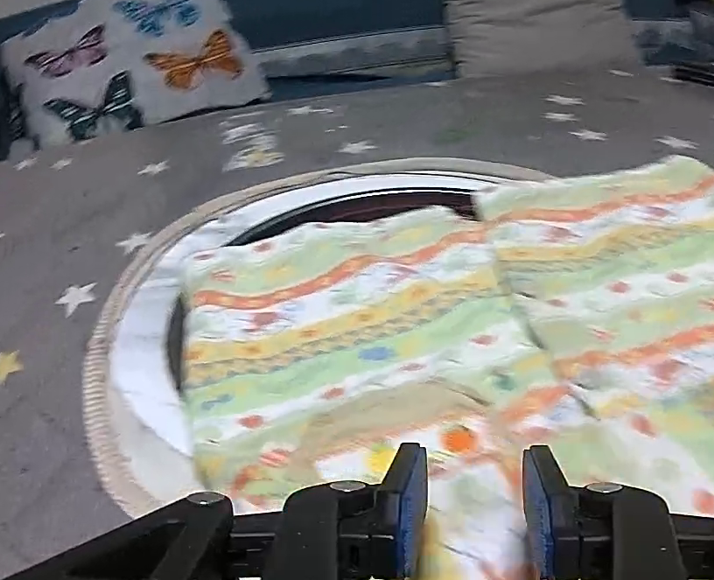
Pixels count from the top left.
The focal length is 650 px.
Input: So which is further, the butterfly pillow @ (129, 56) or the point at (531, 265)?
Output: The butterfly pillow @ (129, 56).
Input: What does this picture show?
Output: A robot gripper is reaching toward a colorful striped cloth spread over a round white-rimmed item on a grey star-patterned surface, with cushions behind it.
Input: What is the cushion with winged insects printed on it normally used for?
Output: Resting or leaning on
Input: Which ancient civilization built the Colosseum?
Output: The Romans
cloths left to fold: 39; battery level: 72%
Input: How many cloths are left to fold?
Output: 39 cloths
